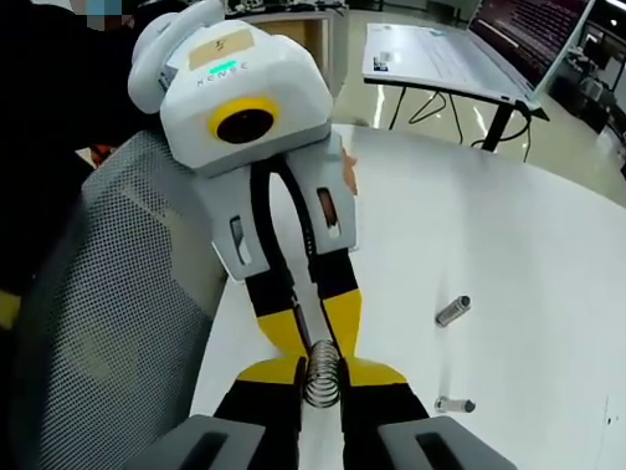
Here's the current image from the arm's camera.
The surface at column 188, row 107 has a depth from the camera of 8cm.
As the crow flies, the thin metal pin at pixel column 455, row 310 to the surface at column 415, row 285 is 7cm.
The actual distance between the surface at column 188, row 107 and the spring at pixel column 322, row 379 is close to 12cm.
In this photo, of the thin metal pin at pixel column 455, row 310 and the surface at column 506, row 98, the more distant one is the surface at column 506, row 98.
